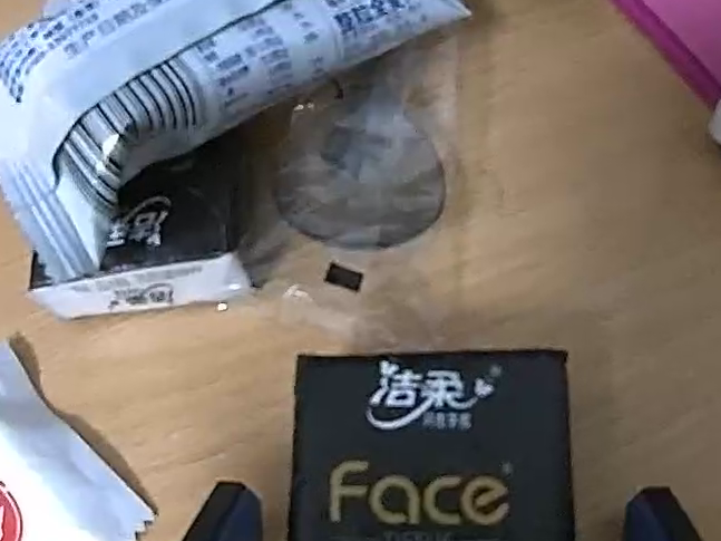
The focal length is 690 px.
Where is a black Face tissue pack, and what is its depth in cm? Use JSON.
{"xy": [430, 539], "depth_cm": 10.2}
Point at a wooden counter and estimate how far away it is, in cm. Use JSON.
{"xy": [670, 338], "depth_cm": 13.8}
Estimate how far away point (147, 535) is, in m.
0.124
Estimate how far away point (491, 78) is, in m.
0.168
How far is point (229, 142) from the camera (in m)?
0.137
